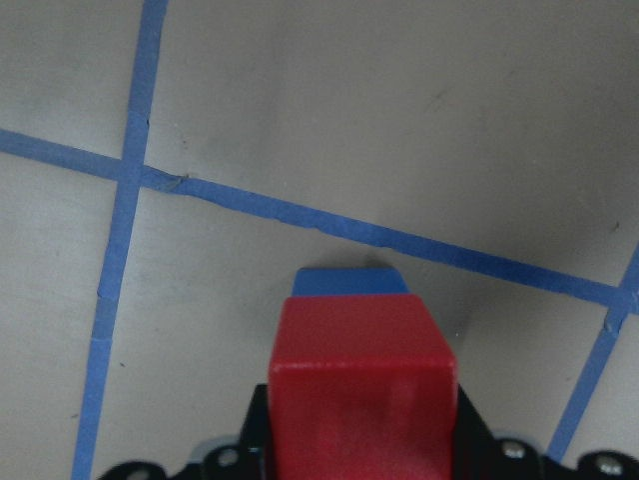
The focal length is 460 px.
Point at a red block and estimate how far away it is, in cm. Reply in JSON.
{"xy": [362, 370], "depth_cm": 12.1}
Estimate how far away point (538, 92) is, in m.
0.198
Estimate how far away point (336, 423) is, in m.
0.124
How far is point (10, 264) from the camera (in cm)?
21.9
